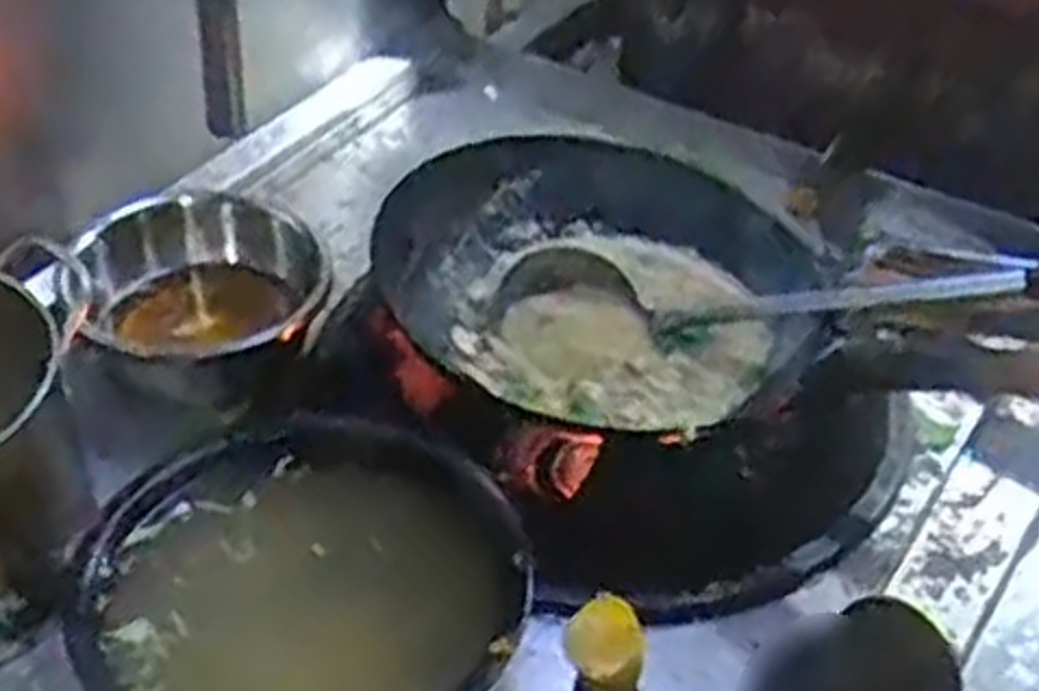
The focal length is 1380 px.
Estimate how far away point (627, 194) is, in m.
1.05
